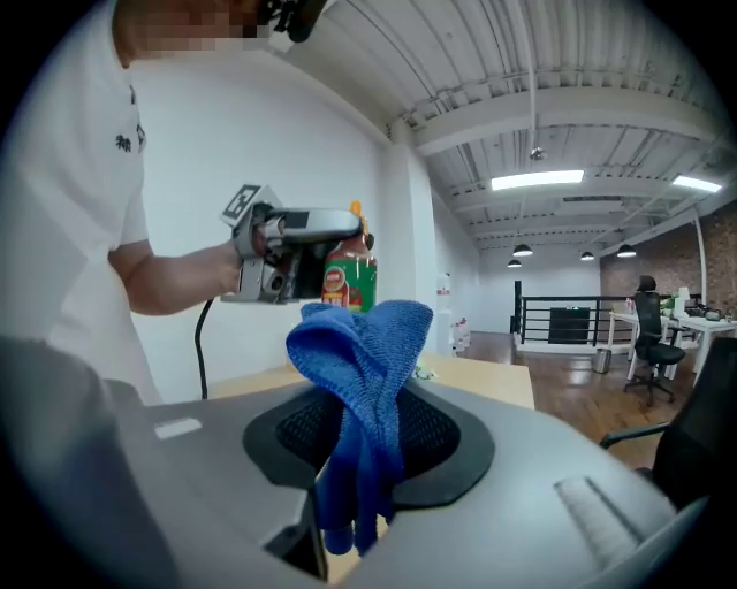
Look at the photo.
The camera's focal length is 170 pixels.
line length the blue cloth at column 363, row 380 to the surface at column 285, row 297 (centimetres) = 16.8
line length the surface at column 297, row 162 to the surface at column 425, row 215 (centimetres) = 120.1
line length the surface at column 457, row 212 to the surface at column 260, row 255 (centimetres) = 418.2
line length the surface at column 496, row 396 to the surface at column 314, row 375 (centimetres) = 68.1
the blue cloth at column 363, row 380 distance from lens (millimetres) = 80
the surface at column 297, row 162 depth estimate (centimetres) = 83.9
